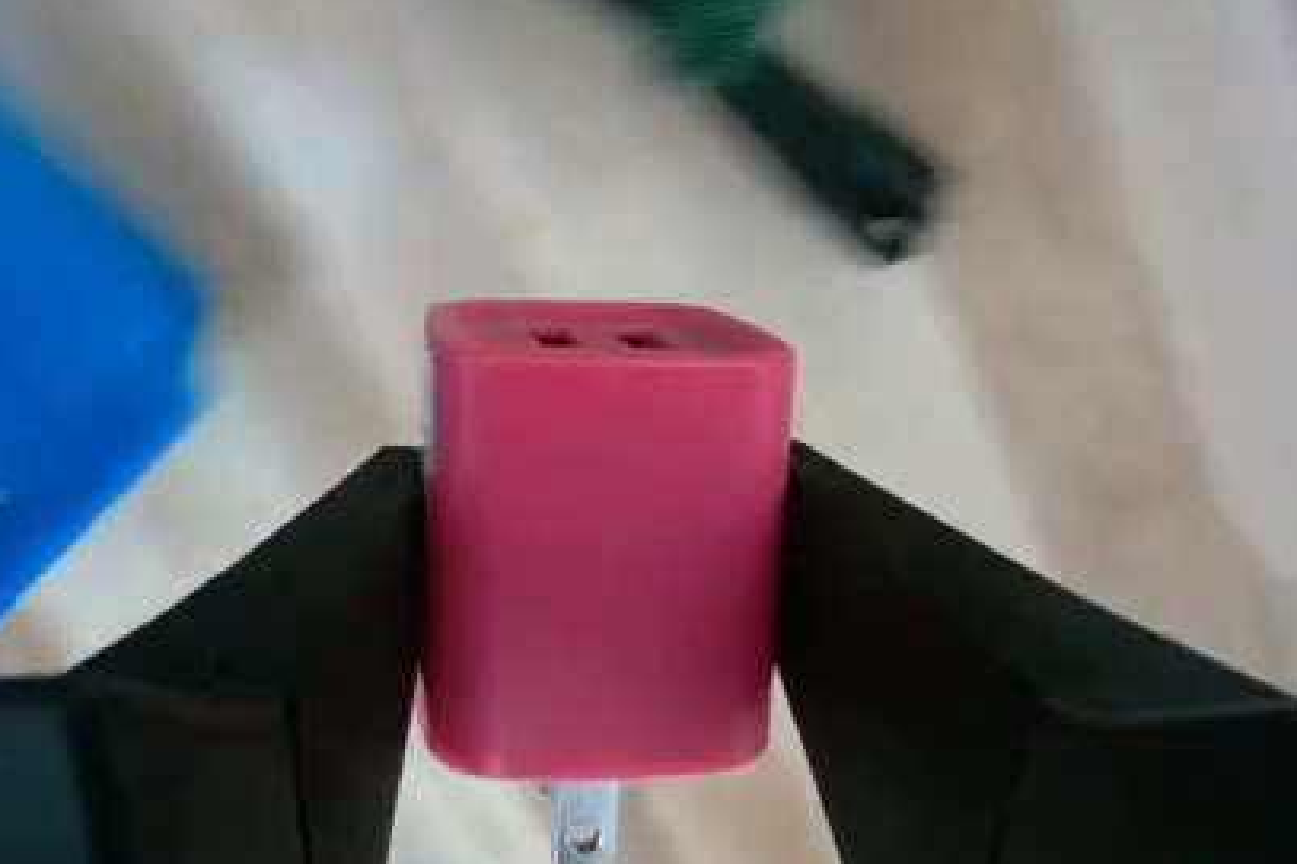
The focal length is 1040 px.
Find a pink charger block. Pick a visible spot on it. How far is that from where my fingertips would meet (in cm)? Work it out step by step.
Where the fingertips would meet: at (603, 493), depth ≈ 11.0 cm
Pink charger block: at (610, 403), depth ≈ 8.7 cm
Forward = object depth - fingertip depth = 8.7 - 11.0 = -2.3 cm
Right of the fingertips ≈ -0.1 cm
Down from the fingertips ≈ -1.1 cm
Total distance = √(forward² + right² + down²) = √((-2.3)² + (-0.1)² + (-1.1)²) = 2.6 cm
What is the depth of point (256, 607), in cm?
7.0
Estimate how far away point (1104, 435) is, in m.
0.263
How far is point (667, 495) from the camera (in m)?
0.088
